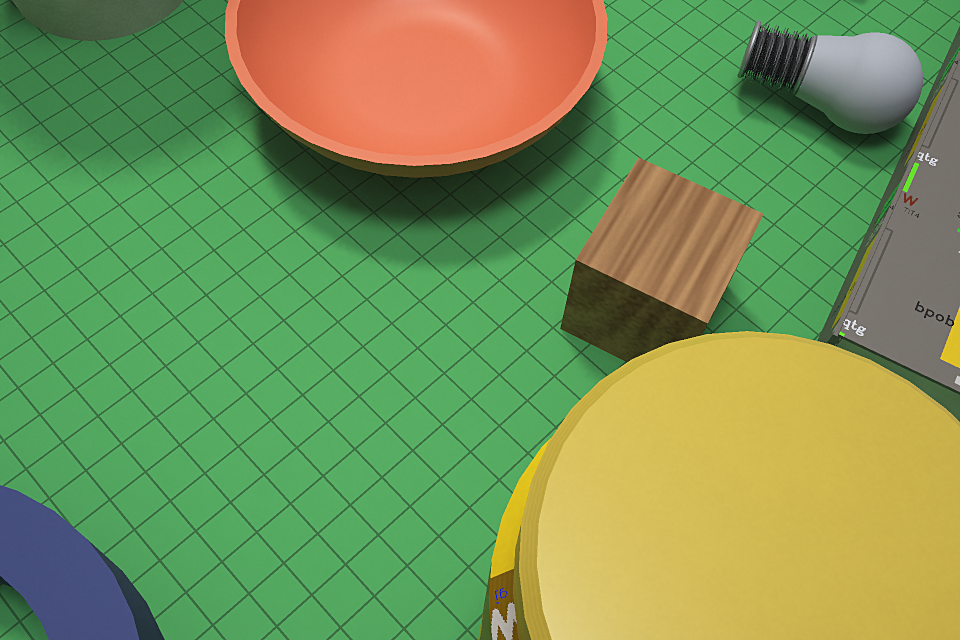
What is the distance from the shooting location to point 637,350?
0.757 feet

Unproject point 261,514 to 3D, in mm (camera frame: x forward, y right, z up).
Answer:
(216, -49, -44)

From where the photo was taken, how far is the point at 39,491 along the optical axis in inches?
8.53

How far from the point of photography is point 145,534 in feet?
0.698

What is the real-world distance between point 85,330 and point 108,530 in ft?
0.172

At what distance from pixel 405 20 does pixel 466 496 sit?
14.7cm

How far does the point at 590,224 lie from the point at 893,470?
14.5cm

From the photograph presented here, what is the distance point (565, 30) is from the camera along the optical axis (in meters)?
0.270

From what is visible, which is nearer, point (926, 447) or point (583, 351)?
point (926, 447)

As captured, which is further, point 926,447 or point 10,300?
point 10,300

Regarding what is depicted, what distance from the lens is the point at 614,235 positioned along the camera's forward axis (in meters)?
0.217

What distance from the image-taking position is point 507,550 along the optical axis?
0.133 m

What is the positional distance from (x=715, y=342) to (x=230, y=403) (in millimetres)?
136

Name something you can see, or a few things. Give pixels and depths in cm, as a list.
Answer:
- block [656, 263]: 21.4 cm
- bulb [840, 74]: 25.9 cm

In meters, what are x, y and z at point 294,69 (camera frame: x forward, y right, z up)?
(0.268, -0.052, 0.070)

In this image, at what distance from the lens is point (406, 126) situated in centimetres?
26.7

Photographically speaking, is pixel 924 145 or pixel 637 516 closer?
pixel 637 516

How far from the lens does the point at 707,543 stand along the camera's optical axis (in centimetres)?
11.6
